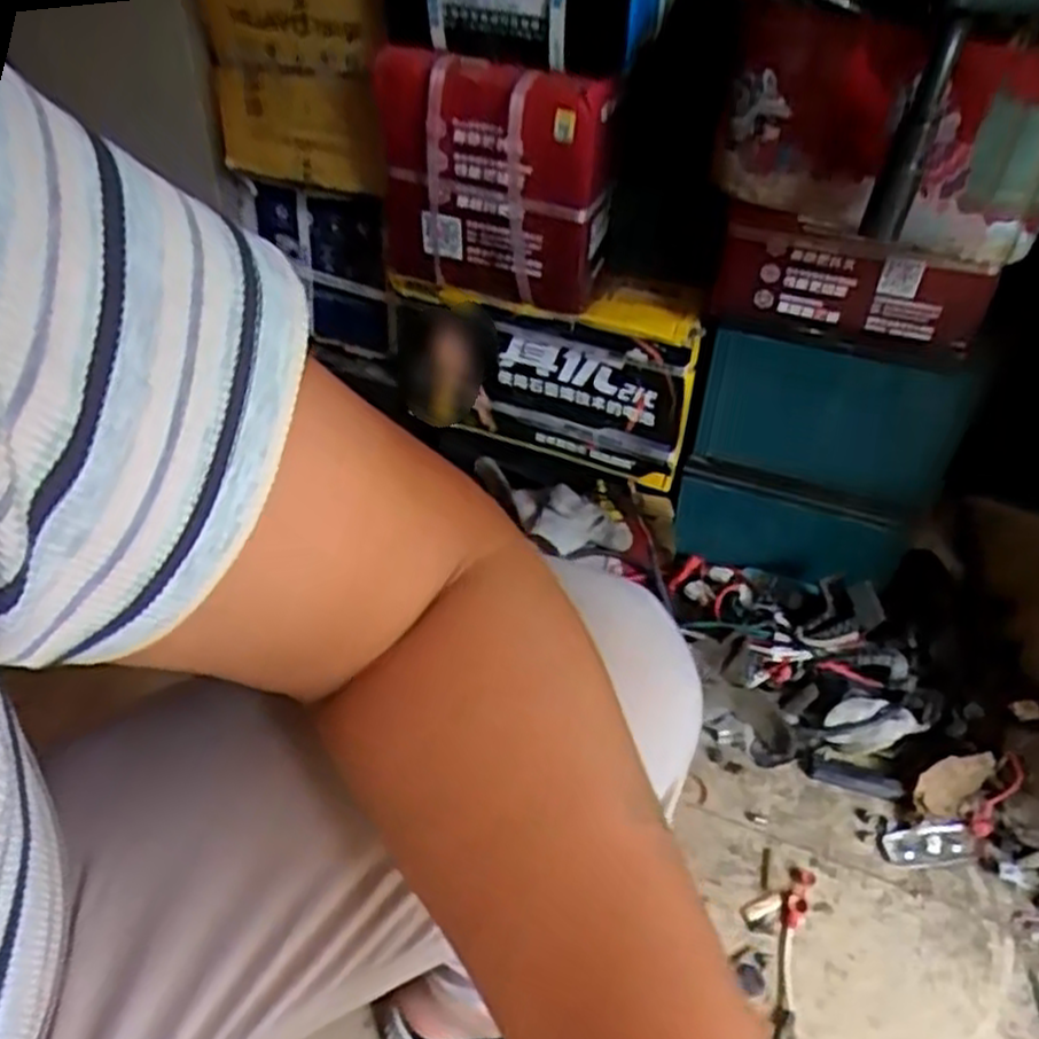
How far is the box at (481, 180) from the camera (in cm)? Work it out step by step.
Edges: (495, 63), (497, 300)
Physical size: about 20.4 cm
Apparent size = sqrt((497 - 495)^2 + (300 - 63)^2) = 237 px
Focal length: about 920 px
Distance from the camera = focal length * physical size / apparent size = 920 * 20.4 / 237 = 79.2 cm
